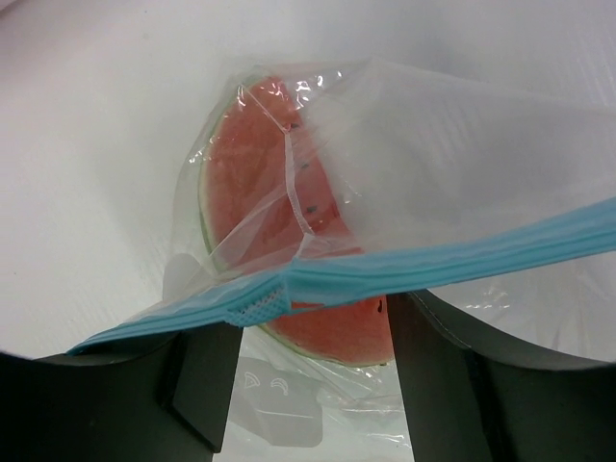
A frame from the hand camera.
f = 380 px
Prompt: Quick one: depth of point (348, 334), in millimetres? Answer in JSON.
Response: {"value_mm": 174}

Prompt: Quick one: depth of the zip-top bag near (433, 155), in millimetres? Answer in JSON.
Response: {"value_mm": 180}

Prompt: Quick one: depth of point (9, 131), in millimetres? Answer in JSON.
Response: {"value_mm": 211}

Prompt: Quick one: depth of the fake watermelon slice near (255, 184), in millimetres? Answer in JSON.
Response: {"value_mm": 182}

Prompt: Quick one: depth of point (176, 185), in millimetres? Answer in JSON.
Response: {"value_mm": 202}

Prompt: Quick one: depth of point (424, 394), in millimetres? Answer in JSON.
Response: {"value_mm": 97}

